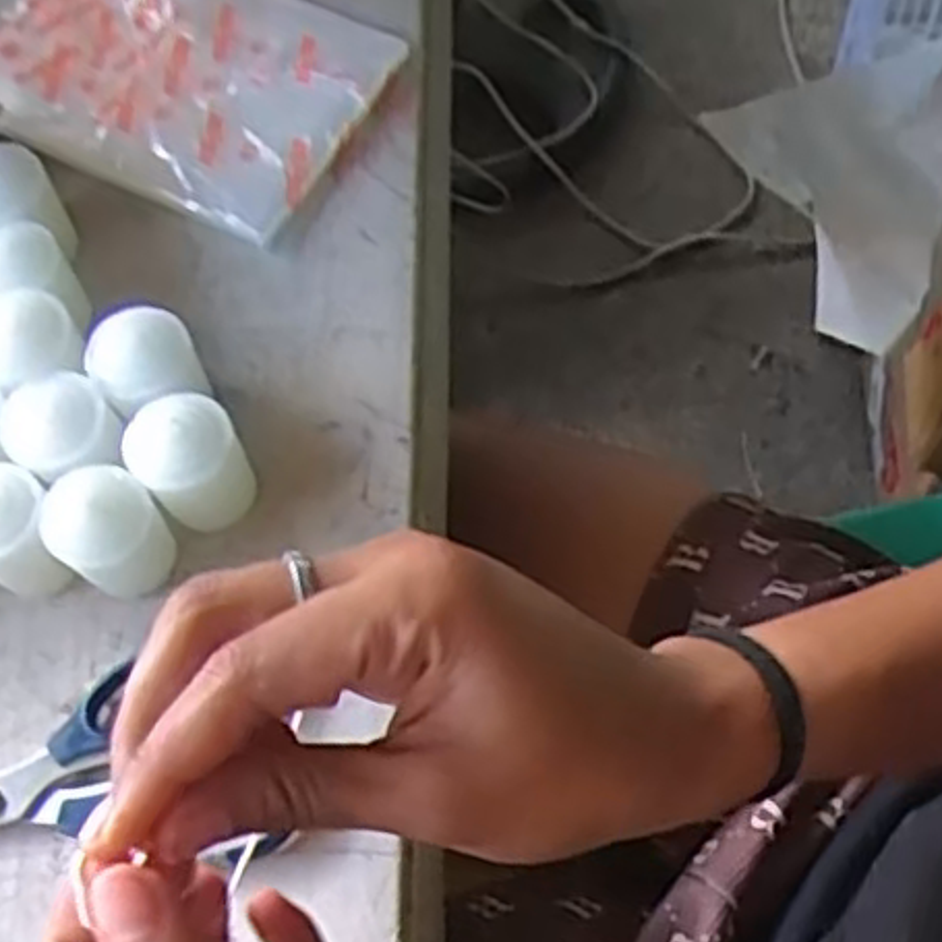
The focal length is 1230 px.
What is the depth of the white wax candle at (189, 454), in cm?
44.7
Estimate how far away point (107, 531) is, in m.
0.424
